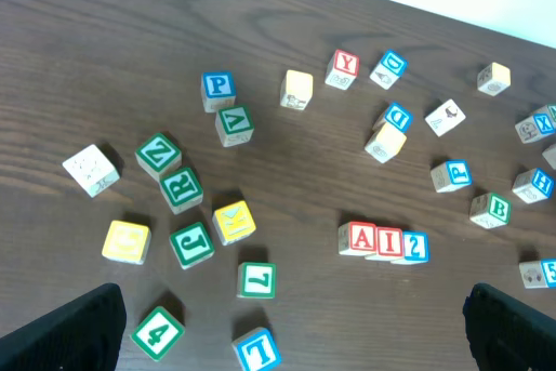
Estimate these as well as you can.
Does the block near [89, 166] have to shift right or left so it's in the horizontal middle of the photo?
right
Please say whether the block near [89, 166] appears left or right of the cube near [233, 120] in the photo.
left
Is the 2 cm opening of the gripper too small for the block near [89, 166]? Reply YES or NO.
YES
